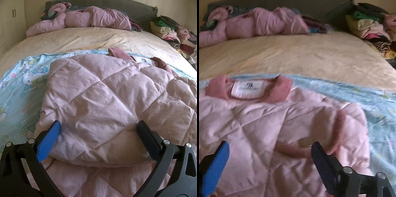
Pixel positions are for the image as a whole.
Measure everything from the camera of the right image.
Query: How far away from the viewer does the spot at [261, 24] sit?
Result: 98.9 cm
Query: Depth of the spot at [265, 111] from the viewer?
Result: 19.5 cm
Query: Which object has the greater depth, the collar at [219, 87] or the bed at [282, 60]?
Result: The bed
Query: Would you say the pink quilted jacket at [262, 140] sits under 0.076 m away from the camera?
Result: No
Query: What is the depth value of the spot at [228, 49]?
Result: 80.9 cm
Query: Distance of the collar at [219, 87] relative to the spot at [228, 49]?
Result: 67.6 cm
